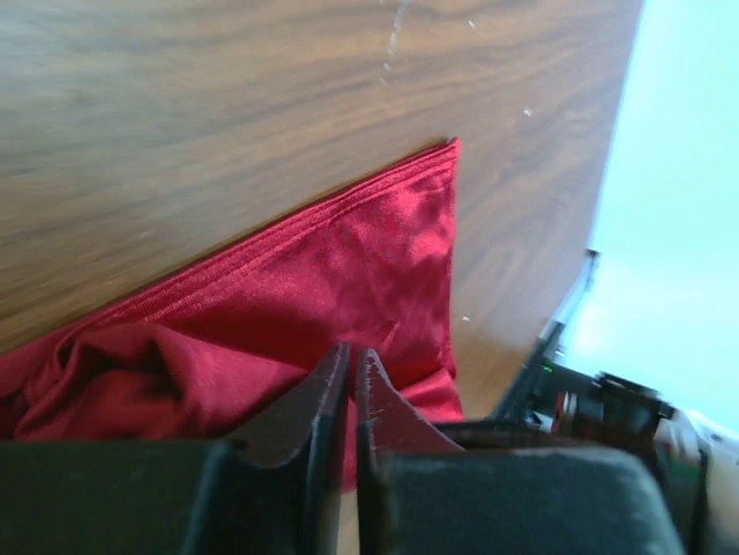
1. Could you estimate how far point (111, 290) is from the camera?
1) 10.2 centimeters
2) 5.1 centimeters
1
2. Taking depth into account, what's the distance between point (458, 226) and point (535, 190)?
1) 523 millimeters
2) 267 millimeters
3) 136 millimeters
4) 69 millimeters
3
